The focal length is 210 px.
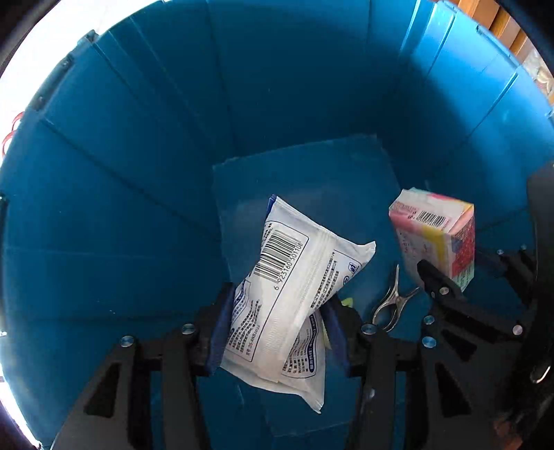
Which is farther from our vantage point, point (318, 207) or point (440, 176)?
point (318, 207)

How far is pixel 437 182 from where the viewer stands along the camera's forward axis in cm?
17.2

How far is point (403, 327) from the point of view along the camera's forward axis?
0.230 metres

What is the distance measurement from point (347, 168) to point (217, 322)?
0.257 m

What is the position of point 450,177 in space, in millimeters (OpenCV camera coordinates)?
(169, -56, 149)

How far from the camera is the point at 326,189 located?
10.43 inches

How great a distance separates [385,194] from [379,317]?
16.2 cm

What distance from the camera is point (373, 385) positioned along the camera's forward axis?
45 mm

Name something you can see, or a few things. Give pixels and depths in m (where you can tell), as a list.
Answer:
- white wipes pack [287, 287]: 0.095 m
- metal clip [391, 301]
- deep blue bin [121, 208]

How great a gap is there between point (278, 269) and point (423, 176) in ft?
0.684

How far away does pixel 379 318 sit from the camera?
233 millimetres

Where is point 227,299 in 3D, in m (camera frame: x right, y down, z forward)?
(-0.023, 0.030, 0.095)

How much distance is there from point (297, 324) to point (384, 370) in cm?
4.6

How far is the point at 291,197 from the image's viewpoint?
0.876ft

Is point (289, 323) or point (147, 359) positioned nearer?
point (147, 359)

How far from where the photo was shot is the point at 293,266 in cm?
9.9

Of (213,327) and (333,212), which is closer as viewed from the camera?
(213,327)

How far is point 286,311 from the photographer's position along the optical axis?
9.1 cm
